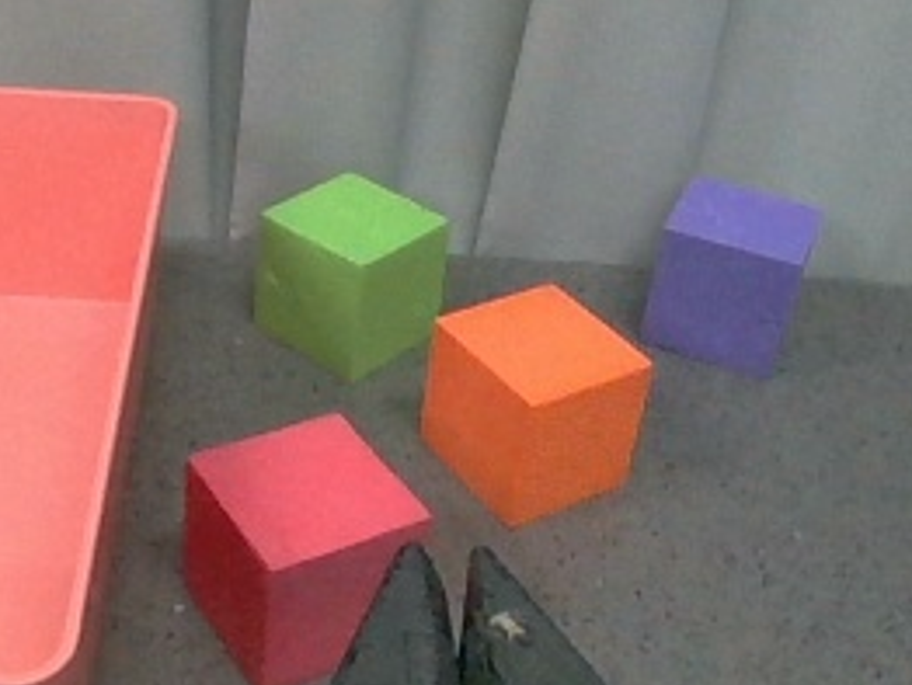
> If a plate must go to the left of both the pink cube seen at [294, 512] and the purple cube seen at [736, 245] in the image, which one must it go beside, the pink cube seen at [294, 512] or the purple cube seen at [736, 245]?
The pink cube
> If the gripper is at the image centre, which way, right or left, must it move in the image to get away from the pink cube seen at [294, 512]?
Right
